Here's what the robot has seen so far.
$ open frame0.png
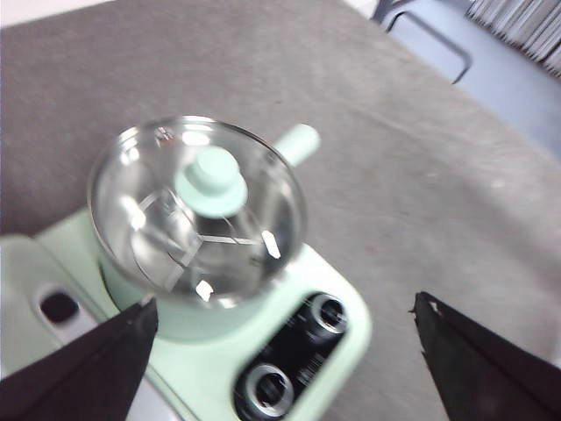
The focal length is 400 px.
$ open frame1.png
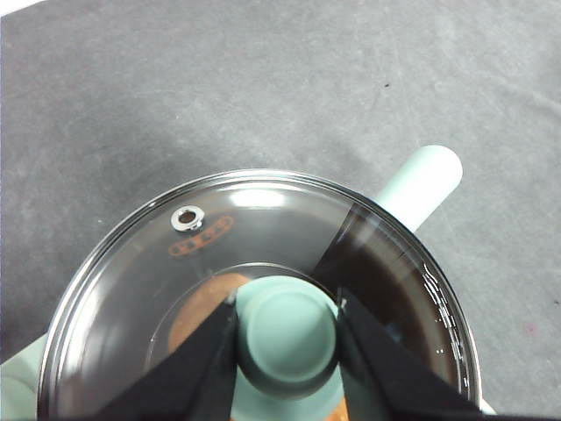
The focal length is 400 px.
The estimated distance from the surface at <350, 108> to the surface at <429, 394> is 0.35 m.
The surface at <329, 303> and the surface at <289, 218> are 0.07 m apart.
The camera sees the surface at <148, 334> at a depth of 0.16 m.
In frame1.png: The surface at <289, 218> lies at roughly 0.18 m from the camera.
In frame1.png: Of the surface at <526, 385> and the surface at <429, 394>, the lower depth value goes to the surface at <429, 394>.
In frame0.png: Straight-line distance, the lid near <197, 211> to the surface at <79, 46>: 0.41 m.
